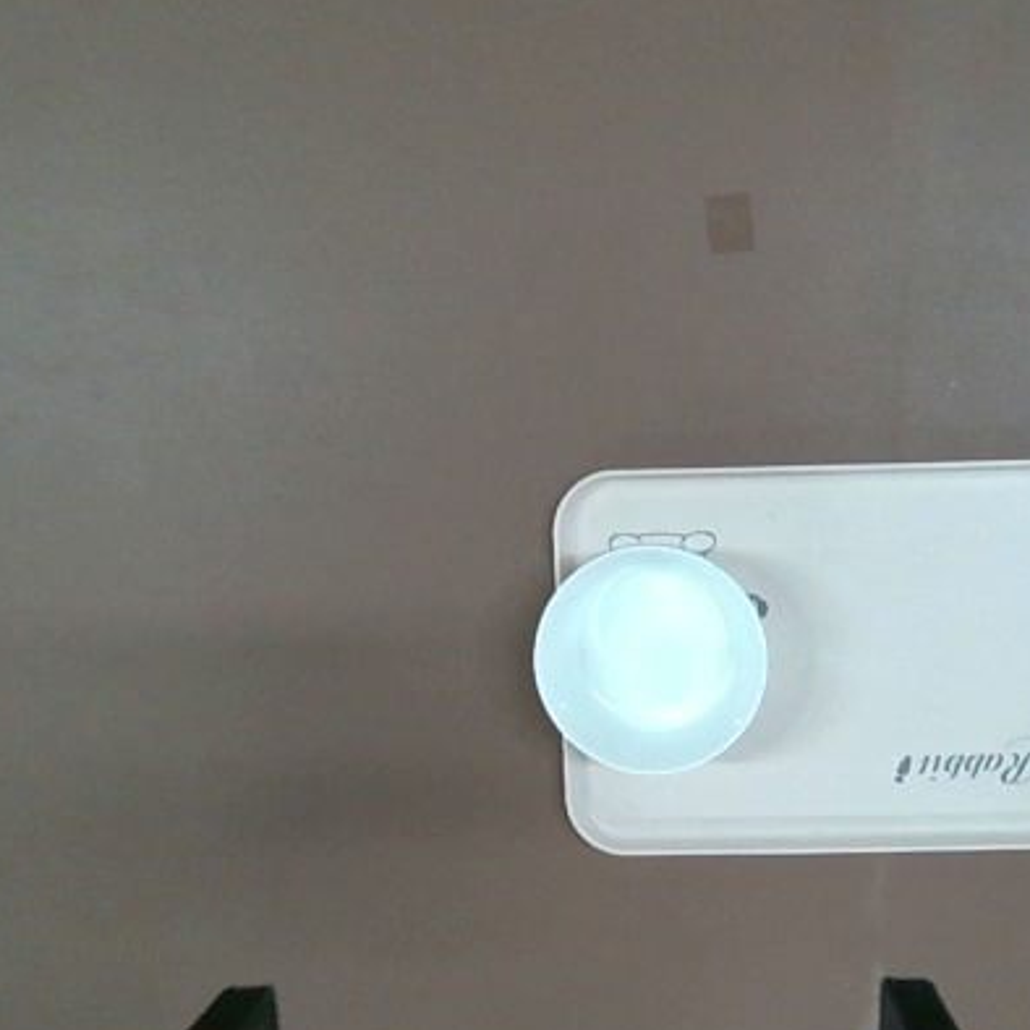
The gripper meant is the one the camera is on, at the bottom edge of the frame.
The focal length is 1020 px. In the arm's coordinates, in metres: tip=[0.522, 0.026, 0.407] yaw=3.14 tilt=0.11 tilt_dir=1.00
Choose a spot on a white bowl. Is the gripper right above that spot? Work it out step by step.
White bowl: at (649, 639)
Where the gripper would land: (670, 604)
Gap right in the picture ≈ -0.011 m
Gap up in the picture ≈ -0.019 m
Picture right, in the arm's axes = (cos(yaw), sin(yaw)) = (cos(3.14), sin(3.14)) = (-1.000, 0.002)
Picture up, in the arm's axes = (-sin(yaw), cos(yaw)) = (-0.002, -1.000)
Move = gap right × picture right + gap up × picture up = -0.011 × (-1.000, 0.002) + (-0.019) × (-0.002, -1.000) = (0.011, 0.019) m
Goal = tip + move = (0.522, 0.026) + (0.011, 0.019) = (0.533, 0.045) m
Distance to move = √(0.011² + 0.019²) = 0.022 m
Lined up (within 0.02 m)? 0.022 ≥ 0.02, so no
